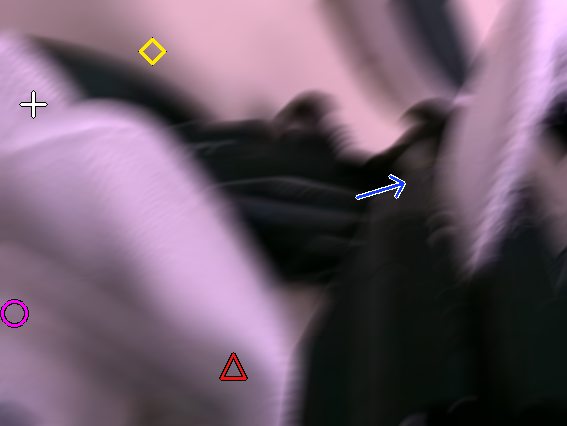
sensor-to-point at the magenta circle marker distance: 8.8 cm.
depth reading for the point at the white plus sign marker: 10.8 cm.
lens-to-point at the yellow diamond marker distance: 20.5 cm.
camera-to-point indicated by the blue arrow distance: 8.4 cm.
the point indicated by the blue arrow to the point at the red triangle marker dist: 4.7 cm.
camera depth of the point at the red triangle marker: 11.5 cm.
